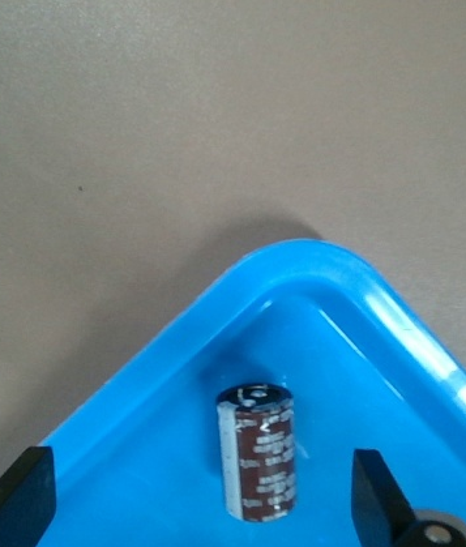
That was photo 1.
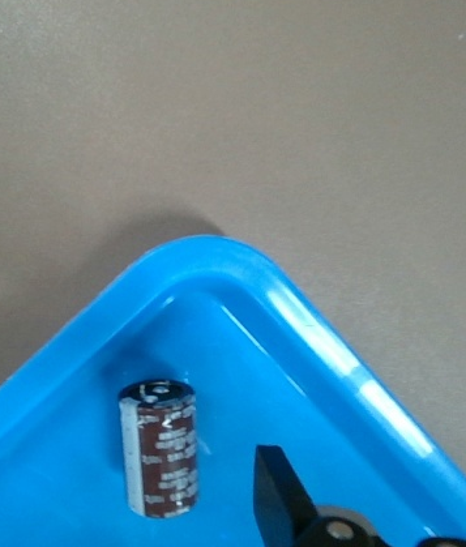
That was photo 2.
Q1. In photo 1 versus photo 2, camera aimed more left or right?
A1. Left.

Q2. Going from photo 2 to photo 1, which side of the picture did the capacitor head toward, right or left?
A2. Right.

